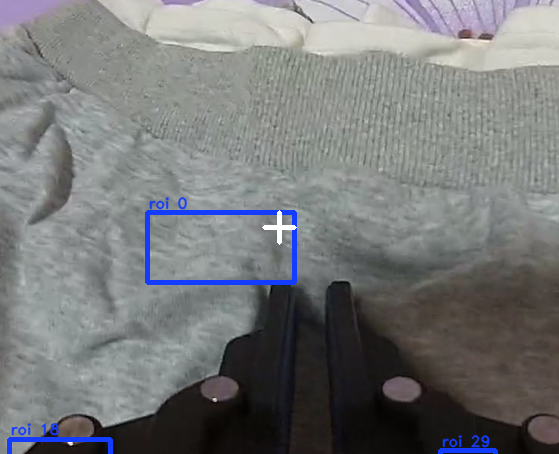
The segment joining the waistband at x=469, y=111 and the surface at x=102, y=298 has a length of 11.6cm.
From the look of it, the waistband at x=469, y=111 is 12.1cm from the camera.
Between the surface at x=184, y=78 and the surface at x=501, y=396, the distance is 14.1cm.
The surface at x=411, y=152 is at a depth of 12.4cm.
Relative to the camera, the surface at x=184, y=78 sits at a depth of 15.8cm.
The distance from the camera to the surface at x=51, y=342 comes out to 12.4cm.
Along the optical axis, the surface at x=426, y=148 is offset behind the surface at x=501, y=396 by 3.0cm.
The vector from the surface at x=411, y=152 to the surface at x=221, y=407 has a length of 8.5cm.
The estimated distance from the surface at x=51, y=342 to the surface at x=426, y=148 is 12.2cm.
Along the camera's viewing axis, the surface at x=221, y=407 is 7.2cm out.
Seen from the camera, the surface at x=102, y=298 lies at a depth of 12.5cm.
